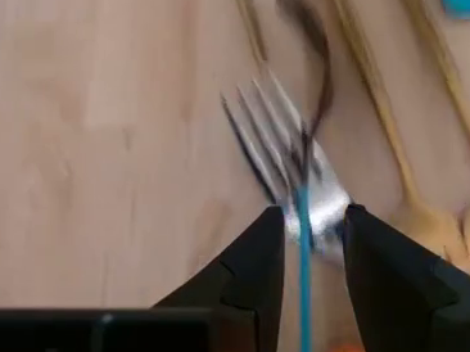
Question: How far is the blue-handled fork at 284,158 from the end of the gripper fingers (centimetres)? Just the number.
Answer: 5.2

